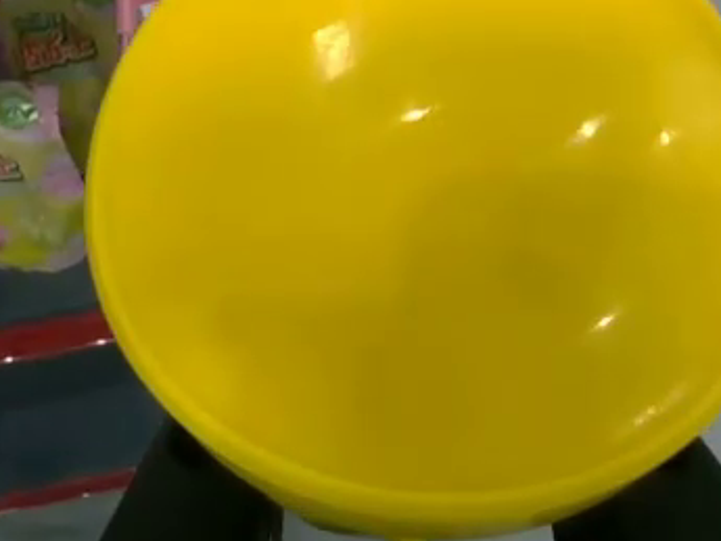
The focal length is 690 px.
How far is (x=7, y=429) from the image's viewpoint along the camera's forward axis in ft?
3.215

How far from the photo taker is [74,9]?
0.633 metres

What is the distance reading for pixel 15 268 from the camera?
2.215ft

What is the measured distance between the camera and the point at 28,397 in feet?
3.282
